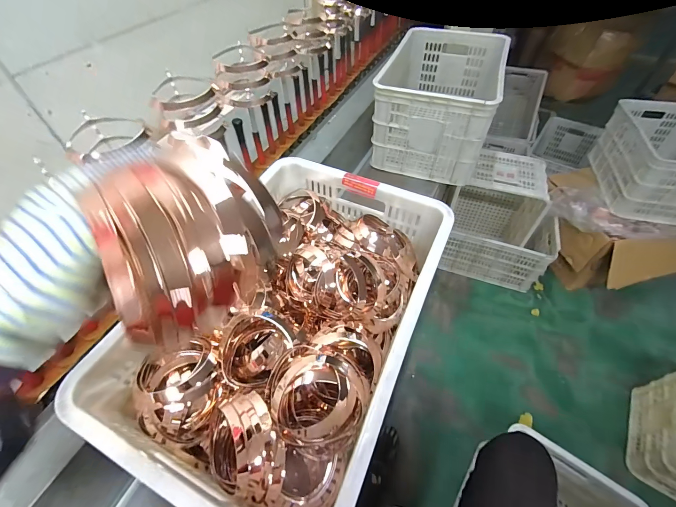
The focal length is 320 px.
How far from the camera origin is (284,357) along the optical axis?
441mm

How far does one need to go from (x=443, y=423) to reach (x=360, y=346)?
0.960m

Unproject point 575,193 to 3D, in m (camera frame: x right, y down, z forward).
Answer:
(1.018, -0.257, 1.364)

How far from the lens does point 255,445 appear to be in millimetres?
390

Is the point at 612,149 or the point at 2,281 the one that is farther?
the point at 612,149

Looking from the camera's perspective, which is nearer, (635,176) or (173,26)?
(173,26)

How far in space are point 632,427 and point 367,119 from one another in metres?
1.485

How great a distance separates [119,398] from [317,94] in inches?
36.02

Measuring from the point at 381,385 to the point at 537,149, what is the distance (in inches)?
93.82

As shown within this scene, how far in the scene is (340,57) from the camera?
103.6 centimetres

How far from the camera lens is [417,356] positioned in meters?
1.352

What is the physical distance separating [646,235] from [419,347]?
3.306ft

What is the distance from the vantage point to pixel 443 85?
1.273 meters

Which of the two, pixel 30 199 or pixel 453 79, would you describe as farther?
pixel 453 79

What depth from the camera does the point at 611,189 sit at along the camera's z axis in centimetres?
136.6

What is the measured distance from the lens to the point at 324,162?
87.8 cm

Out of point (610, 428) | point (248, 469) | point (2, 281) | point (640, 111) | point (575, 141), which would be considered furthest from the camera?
point (575, 141)

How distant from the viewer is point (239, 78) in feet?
2.232

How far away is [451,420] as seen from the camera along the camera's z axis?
3.966ft

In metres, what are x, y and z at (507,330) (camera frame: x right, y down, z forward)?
(0.769, 0.349, 1.444)

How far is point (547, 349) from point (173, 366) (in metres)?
1.444

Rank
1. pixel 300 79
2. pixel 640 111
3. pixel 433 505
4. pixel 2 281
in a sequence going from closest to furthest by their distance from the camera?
pixel 2 281 < pixel 300 79 < pixel 433 505 < pixel 640 111

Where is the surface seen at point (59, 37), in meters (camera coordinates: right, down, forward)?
(-0.645, -0.501, 0.739)
